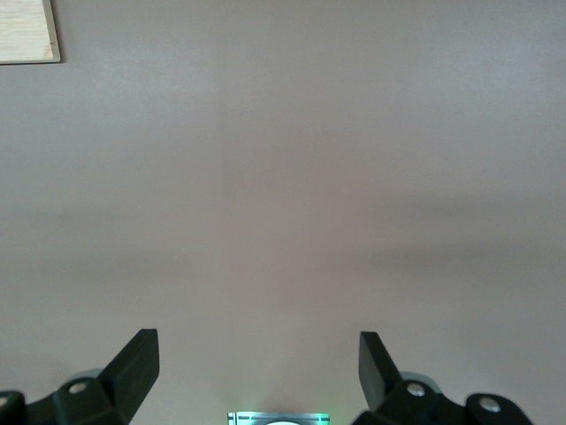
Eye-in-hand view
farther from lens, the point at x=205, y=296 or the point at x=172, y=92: point at x=205, y=296
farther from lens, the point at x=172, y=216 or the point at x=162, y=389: point at x=162, y=389
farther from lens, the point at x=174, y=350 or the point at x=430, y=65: point at x=174, y=350
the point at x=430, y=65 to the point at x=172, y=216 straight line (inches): 17.8
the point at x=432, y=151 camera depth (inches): 20.3
